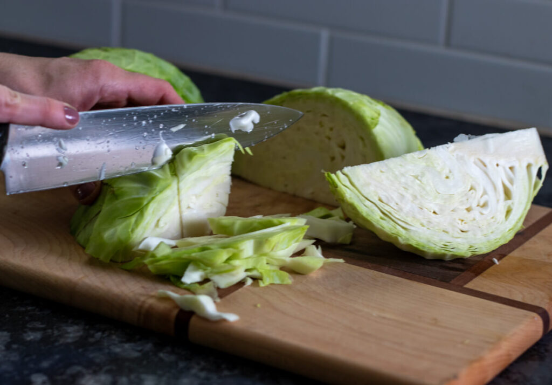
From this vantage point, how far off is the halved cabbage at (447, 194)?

31.9 in.

